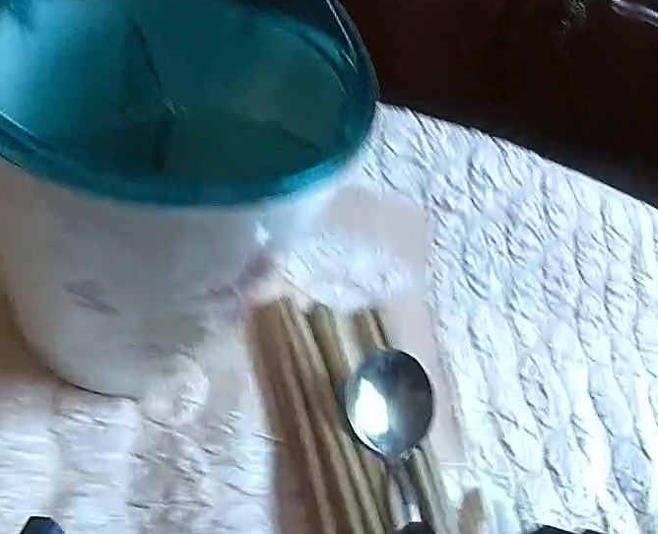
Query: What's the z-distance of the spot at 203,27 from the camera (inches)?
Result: 7.3 inches
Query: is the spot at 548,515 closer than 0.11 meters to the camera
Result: no
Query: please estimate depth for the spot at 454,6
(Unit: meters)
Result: 0.719 meters
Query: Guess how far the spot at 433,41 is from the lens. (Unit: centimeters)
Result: 75.3 centimeters
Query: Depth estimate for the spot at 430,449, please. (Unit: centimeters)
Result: 23.0 centimeters
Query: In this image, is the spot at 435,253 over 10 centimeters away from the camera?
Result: yes
